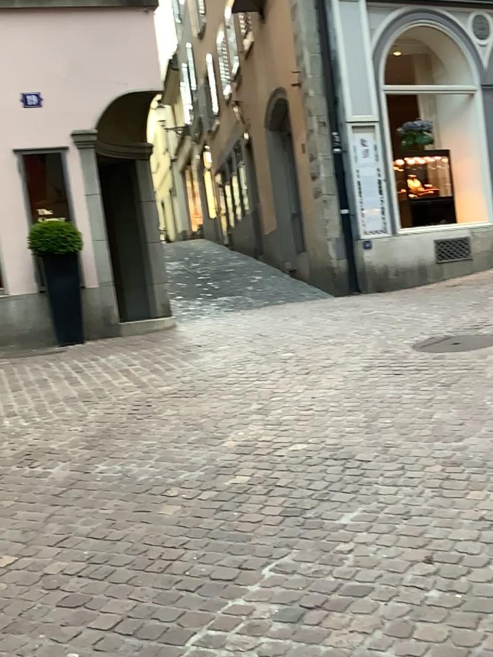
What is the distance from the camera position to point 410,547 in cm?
328

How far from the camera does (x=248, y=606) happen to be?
118 inches

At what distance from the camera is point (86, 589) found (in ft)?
10.9

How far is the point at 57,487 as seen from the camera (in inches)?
181

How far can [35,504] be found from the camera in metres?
4.38

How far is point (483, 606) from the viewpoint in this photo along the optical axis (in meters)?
2.74

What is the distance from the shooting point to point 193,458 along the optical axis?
15.8 feet

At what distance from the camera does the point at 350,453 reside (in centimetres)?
453
